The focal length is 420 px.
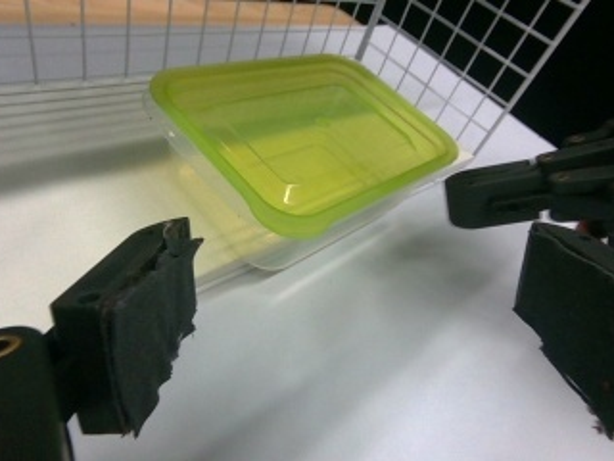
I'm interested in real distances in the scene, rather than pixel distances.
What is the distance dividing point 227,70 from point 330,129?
0.08 meters

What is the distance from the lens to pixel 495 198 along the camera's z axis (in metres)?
0.18

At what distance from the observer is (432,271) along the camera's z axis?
0.27m

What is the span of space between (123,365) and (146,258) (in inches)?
0.82

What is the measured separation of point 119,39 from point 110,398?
311 millimetres

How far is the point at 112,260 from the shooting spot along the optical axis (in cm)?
8.1

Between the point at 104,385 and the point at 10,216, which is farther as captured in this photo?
the point at 10,216

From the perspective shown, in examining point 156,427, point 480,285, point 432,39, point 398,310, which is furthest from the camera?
point 432,39

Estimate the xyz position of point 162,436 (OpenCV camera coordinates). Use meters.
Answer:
(-0.054, 0.077, 0.155)

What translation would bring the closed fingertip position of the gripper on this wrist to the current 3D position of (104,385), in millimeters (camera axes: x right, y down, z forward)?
(-45, 17, -46)

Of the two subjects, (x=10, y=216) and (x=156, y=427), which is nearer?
(x=156, y=427)

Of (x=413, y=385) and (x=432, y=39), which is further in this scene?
(x=432, y=39)

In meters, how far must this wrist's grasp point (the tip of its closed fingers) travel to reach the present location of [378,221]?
0.17

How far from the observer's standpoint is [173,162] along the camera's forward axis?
232mm

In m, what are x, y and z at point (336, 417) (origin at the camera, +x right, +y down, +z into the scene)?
(0.013, 0.082, 0.181)

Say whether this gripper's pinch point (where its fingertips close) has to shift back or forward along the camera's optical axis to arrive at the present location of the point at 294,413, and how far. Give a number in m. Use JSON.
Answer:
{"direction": "forward", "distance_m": 0.063}

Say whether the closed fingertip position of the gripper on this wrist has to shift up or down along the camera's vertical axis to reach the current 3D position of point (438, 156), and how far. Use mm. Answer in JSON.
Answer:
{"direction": "up", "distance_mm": 50}

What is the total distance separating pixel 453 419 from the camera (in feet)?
0.65

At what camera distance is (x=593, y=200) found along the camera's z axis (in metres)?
0.17

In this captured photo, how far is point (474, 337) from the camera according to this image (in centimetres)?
23.9

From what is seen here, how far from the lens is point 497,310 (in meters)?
0.26

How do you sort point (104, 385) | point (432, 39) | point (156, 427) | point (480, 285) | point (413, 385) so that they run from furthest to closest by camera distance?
1. point (432, 39)
2. point (480, 285)
3. point (413, 385)
4. point (156, 427)
5. point (104, 385)

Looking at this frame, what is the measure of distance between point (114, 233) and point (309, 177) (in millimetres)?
117

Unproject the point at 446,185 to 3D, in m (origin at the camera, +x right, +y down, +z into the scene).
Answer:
(0.065, -0.021, 0.192)

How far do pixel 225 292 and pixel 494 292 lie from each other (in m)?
0.18

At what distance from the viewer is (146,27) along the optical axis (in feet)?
1.09

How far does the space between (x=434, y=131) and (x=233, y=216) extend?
13.0 centimetres
